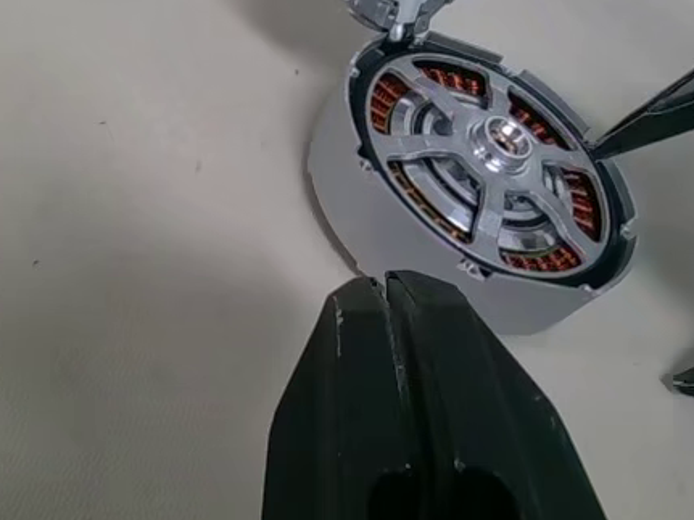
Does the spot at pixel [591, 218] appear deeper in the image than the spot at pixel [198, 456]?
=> yes
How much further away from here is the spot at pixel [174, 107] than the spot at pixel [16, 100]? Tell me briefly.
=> Close to 0.022 m.
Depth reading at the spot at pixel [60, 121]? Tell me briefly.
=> The depth is 0.149 m.
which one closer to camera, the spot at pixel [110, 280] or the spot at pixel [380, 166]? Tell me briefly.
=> The spot at pixel [110, 280].
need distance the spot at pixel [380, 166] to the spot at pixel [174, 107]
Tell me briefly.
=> The distance is about 0.059 m.
